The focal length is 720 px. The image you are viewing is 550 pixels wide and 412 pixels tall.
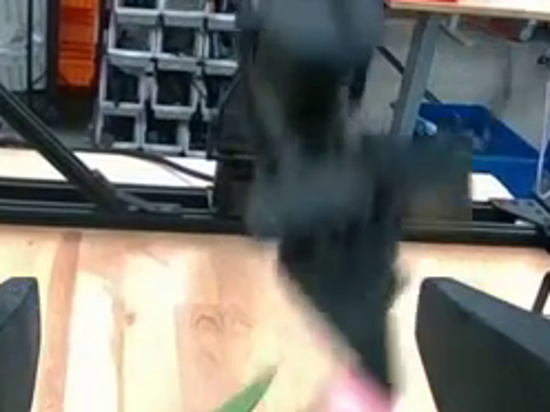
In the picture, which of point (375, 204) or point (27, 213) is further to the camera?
point (27, 213)

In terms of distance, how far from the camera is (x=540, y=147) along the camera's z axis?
327.1 centimetres

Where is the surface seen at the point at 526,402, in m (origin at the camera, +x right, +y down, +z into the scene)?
(0.027, 0.022, 0.086)

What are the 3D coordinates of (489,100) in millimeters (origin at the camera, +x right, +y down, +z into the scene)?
(1036, -528, 3763)

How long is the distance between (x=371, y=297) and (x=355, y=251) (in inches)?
1.14

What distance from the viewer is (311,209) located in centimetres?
33.9

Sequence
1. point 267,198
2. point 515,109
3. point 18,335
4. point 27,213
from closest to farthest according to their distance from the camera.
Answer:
point 18,335, point 267,198, point 27,213, point 515,109

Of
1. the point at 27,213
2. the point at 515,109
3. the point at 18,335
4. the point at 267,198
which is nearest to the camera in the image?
the point at 18,335

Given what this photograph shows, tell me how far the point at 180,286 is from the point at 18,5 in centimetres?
220.8

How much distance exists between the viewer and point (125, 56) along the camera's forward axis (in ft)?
7.719

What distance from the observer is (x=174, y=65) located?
7.810ft

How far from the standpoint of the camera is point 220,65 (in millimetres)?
2386

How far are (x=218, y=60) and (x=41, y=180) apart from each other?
164.3cm

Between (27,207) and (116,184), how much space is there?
109mm

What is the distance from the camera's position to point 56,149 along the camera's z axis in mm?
731

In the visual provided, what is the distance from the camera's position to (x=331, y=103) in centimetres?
39.4

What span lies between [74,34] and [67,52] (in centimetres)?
8.2

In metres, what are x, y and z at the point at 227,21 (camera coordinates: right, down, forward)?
(-0.163, -0.610, 2.350)

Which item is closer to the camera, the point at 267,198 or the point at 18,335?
the point at 18,335

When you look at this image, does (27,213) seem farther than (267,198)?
Yes

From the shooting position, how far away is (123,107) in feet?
8.051

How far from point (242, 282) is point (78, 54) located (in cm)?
217.6

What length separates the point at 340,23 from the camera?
377mm
